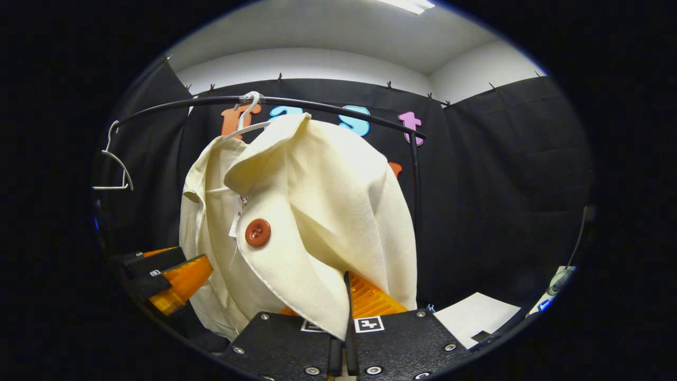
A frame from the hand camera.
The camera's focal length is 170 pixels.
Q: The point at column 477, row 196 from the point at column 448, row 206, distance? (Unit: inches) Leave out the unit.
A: 9.2
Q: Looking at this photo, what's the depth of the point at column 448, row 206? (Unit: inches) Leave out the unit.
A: 38.5
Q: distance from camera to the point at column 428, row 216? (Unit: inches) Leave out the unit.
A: 37.5
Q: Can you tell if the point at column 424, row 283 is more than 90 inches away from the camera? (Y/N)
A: N.
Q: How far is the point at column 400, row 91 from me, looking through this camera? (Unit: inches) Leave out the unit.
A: 38.7
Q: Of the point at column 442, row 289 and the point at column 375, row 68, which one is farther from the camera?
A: point at column 375, row 68
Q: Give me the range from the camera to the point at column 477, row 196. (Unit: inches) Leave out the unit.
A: 33.4
